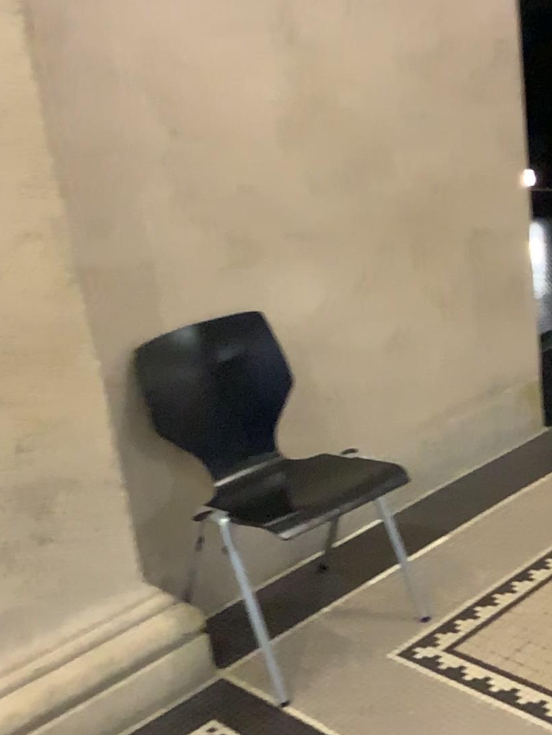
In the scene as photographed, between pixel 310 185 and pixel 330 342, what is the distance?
1.55 feet

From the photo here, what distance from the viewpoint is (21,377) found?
7.80 ft

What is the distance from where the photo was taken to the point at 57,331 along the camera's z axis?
242 cm

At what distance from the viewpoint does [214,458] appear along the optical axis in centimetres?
286

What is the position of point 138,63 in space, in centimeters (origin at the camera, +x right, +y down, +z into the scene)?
(-33, -74, 266)

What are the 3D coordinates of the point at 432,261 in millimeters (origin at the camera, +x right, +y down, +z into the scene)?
(505, -344, 3461)

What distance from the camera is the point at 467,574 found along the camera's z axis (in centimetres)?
300

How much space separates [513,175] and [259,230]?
1124mm

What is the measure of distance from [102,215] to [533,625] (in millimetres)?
1485

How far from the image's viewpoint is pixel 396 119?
3.27 metres

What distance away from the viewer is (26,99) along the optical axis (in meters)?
2.28

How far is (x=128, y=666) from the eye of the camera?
256cm

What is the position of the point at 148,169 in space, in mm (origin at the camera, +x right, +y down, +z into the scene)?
(-316, -491, 2719)

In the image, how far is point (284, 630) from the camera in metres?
2.86

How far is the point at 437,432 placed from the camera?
359cm

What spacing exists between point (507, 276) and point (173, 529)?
5.16 feet
